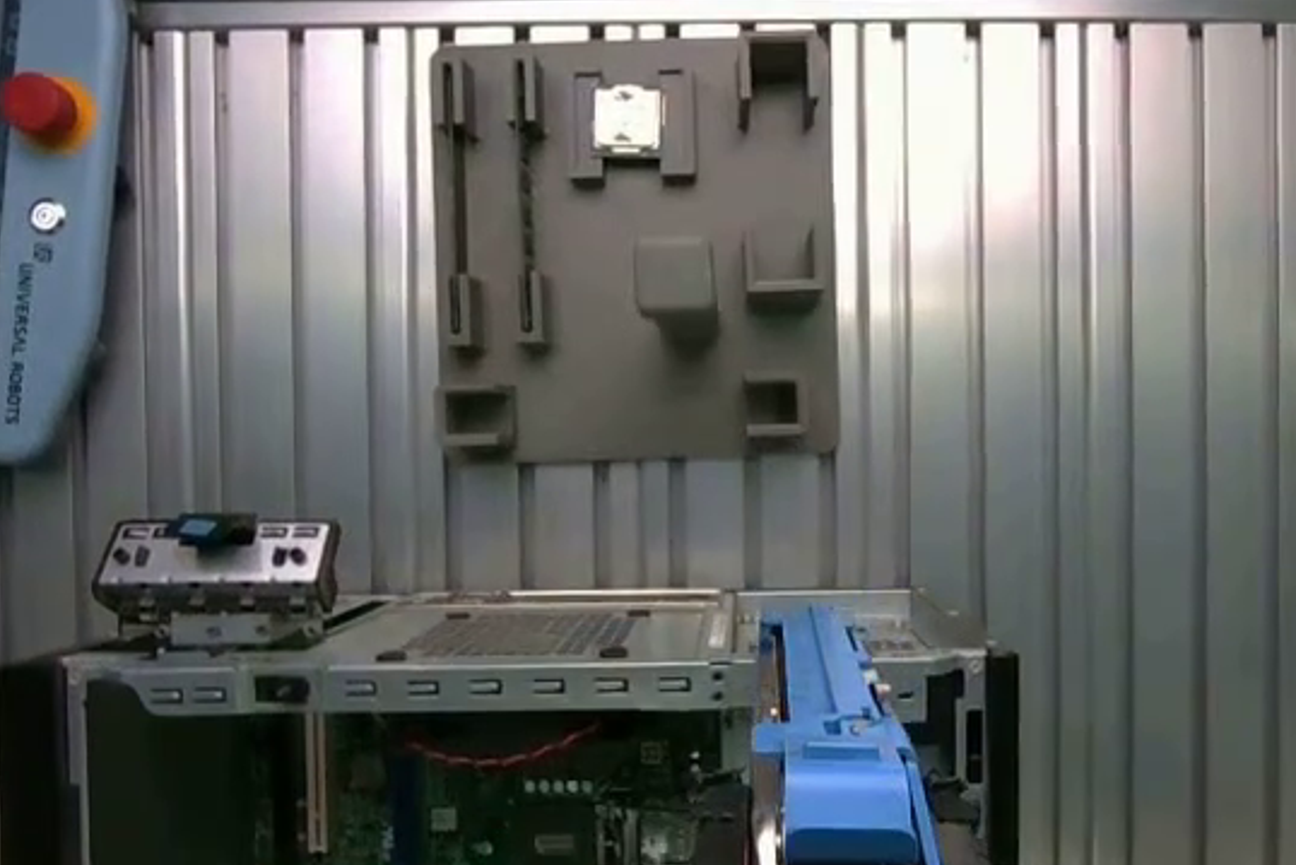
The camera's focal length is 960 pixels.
how wide the grey parts holder at pixel <560, 355> is? 19.9cm
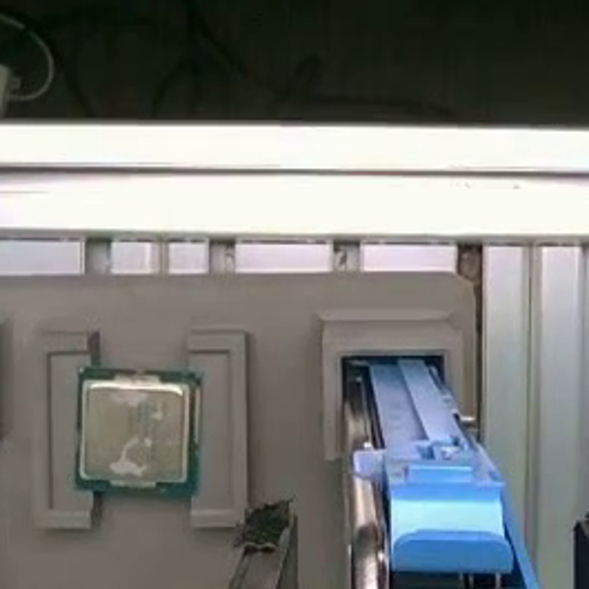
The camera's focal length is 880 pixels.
how wide the processor chip at pixel <136, 416> is? 3.5cm
